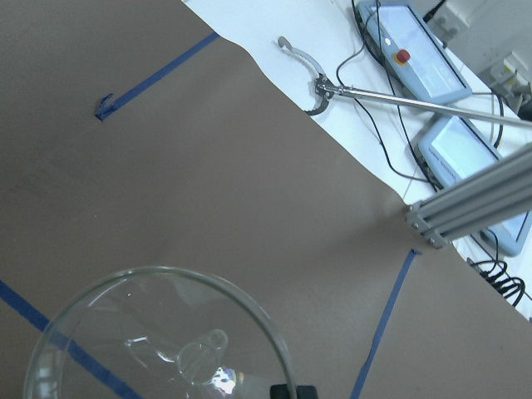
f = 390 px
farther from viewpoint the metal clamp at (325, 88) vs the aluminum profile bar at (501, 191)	metal clamp
